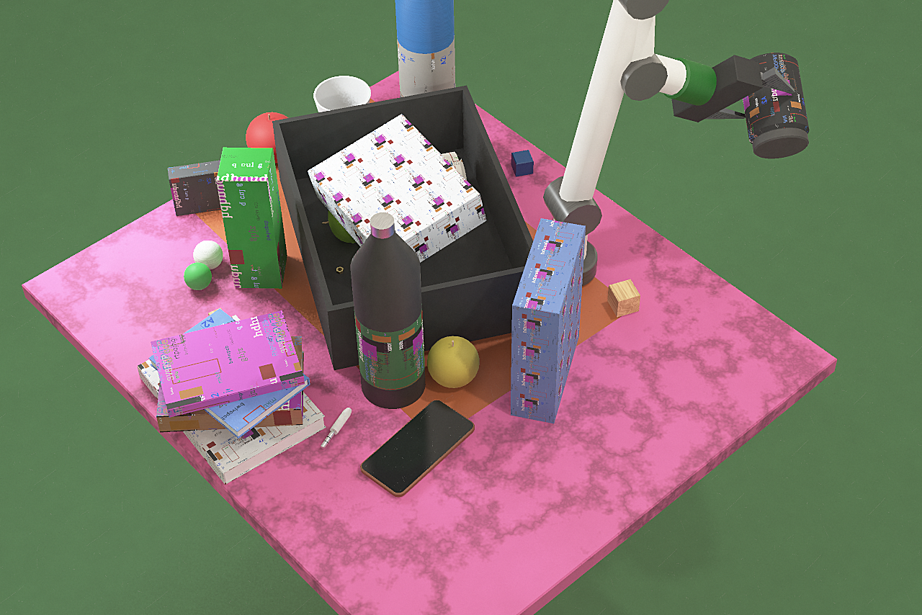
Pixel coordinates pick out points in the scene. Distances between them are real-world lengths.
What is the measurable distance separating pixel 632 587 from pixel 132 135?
167.0 cm

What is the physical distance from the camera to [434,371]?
2.143 meters

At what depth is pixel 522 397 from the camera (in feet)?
6.913

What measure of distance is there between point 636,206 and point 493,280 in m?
1.494

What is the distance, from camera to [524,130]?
377.3 centimetres

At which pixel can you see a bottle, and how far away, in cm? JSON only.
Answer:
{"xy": [388, 317], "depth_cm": 201.8}

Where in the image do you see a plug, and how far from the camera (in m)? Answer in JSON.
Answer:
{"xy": [337, 425], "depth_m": 2.120}

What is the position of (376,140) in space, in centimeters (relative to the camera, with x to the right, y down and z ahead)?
(-12.2, -24.1, 229.9)

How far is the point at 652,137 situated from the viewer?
3.750m

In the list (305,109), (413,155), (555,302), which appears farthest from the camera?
(305,109)

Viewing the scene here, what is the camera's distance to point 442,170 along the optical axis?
2241 millimetres

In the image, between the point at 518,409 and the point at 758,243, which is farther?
the point at 758,243

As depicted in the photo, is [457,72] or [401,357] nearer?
[401,357]

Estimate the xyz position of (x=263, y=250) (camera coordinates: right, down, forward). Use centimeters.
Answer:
(-27.9, -8.1, 224.9)

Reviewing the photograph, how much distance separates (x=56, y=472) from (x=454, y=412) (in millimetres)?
1258

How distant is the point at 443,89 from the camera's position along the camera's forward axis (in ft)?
7.936

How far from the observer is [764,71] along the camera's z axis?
2212 millimetres

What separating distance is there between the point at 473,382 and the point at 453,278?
0.642ft

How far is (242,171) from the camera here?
2.165 metres
